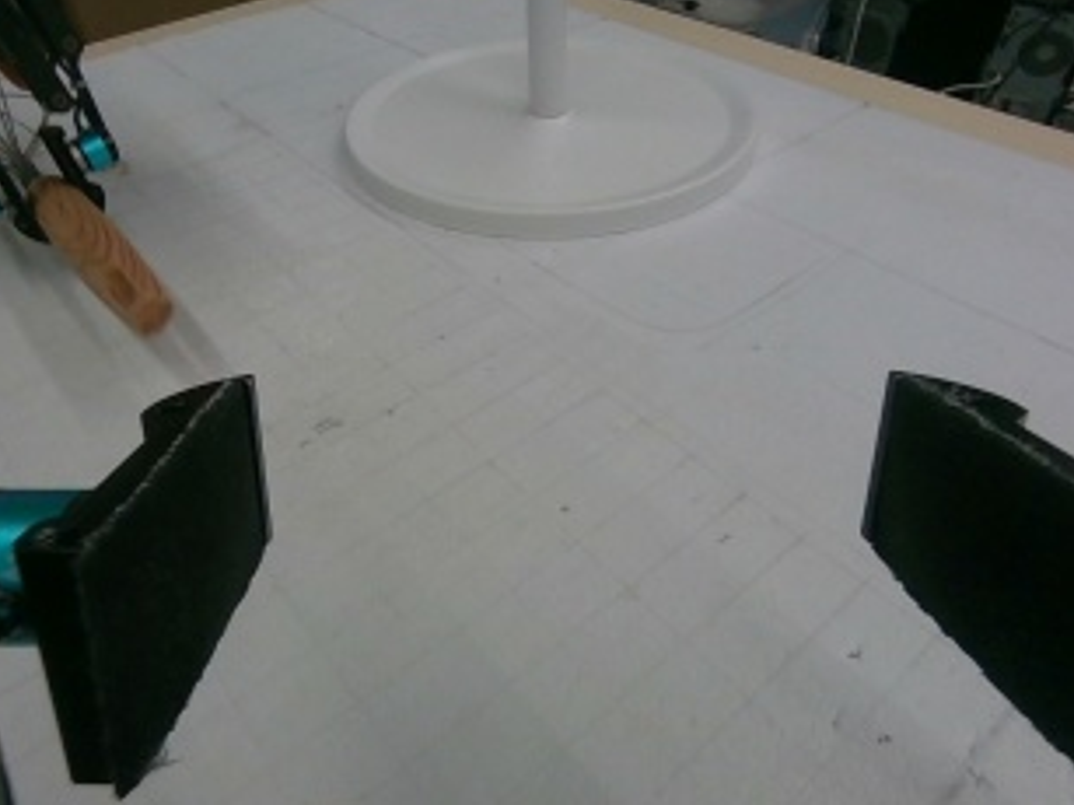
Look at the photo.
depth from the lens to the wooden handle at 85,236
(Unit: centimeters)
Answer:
28.8 cm.
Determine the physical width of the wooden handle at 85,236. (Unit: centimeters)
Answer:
2.1 cm.
